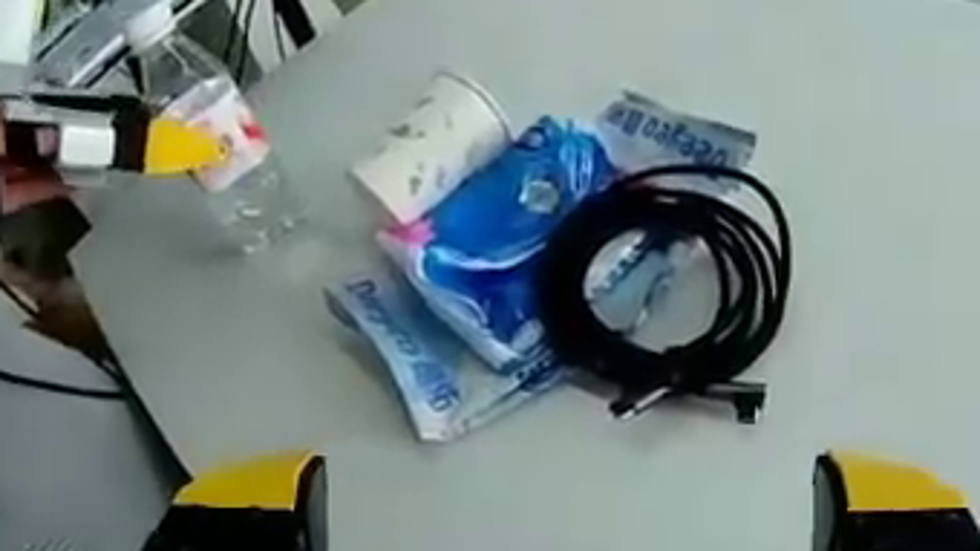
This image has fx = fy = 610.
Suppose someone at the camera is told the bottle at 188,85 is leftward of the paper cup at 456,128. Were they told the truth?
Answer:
yes
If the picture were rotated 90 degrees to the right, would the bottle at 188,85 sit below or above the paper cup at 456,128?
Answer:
above
